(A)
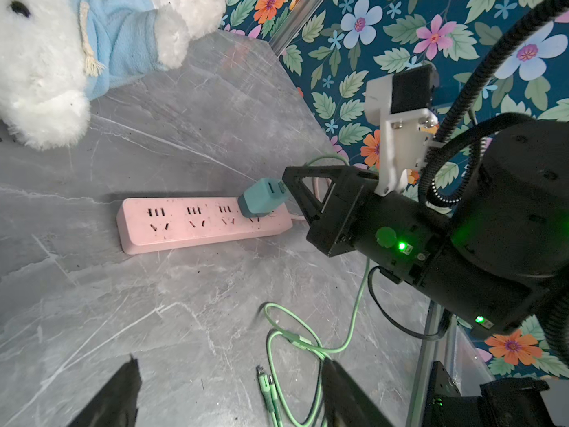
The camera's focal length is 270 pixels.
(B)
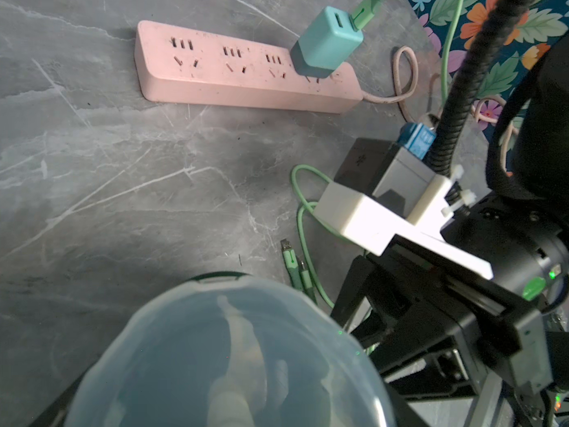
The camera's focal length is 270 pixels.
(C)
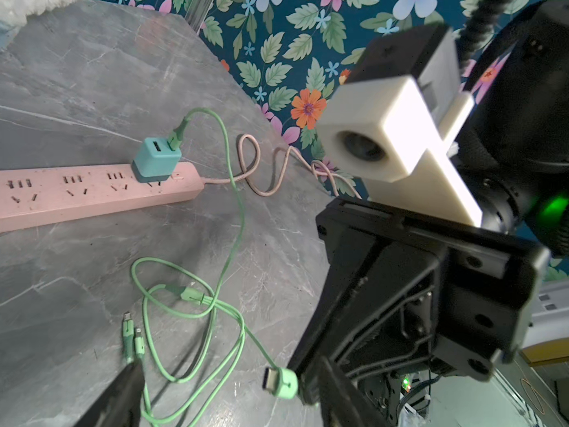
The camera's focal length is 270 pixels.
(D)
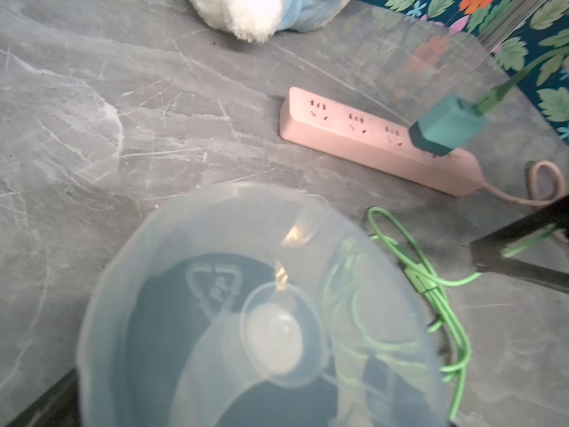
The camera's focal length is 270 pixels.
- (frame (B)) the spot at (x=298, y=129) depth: 28.5 cm
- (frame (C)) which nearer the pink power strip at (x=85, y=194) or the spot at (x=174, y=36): the pink power strip at (x=85, y=194)
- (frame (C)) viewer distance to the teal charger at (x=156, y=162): 27.3 cm
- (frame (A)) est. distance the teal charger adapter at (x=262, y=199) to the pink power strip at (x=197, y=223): 7.7 cm
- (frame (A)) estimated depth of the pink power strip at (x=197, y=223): 27.0 cm
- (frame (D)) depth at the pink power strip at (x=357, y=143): 28.3 cm
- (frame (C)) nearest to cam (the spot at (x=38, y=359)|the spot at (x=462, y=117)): the spot at (x=462, y=117)
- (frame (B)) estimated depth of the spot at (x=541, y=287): 18.0 cm
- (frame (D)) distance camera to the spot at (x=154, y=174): 19.6 cm
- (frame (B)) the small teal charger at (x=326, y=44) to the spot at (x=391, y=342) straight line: 21.2 cm
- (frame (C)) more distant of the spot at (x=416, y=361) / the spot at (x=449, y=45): the spot at (x=416, y=361)
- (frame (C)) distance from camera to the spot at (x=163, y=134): 39.8 cm
